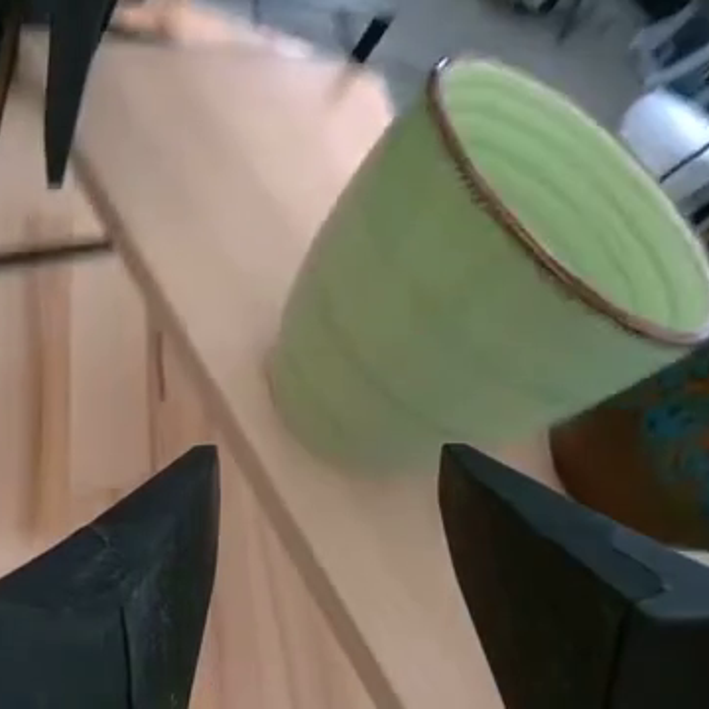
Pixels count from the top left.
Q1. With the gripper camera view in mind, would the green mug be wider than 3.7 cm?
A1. Yes

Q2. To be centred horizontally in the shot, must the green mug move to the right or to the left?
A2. left

